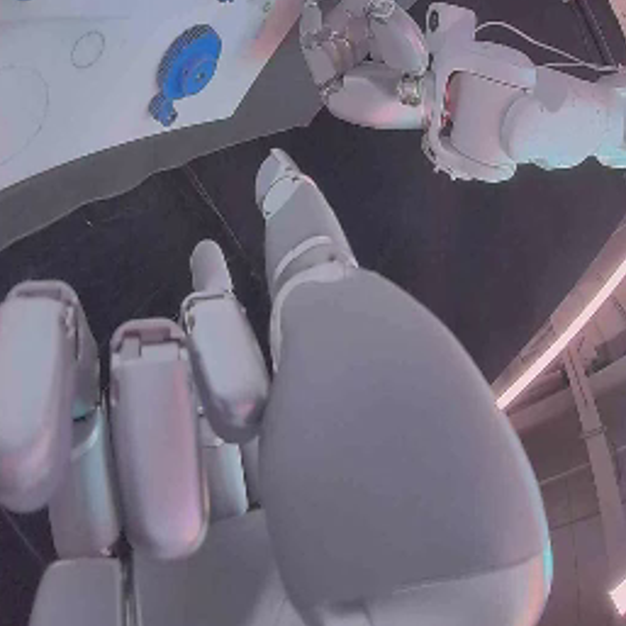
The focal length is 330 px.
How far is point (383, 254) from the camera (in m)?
1.115
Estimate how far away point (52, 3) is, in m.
0.101
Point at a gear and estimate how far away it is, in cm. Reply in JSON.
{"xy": [188, 59], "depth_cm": 22.5}
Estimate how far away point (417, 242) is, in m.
1.084
